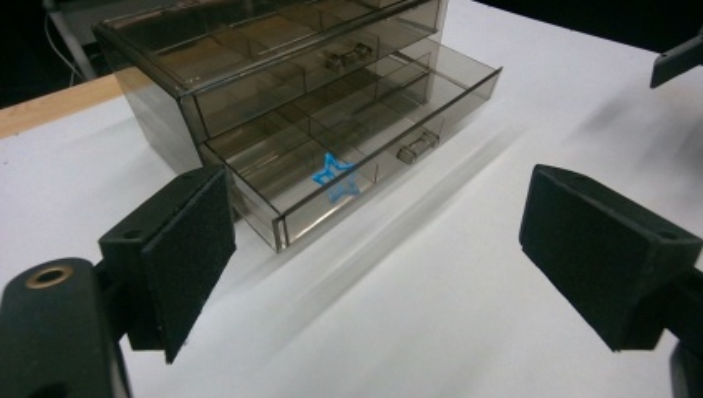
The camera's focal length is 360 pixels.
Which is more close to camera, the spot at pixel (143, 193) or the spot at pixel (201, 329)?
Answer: spot at pixel (201, 329)
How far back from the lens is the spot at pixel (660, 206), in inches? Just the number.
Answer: 10.8
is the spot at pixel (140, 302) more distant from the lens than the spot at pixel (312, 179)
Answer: no
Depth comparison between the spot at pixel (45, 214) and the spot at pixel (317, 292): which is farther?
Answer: spot at pixel (45, 214)
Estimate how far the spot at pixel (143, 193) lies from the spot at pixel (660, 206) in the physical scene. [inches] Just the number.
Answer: 15.8
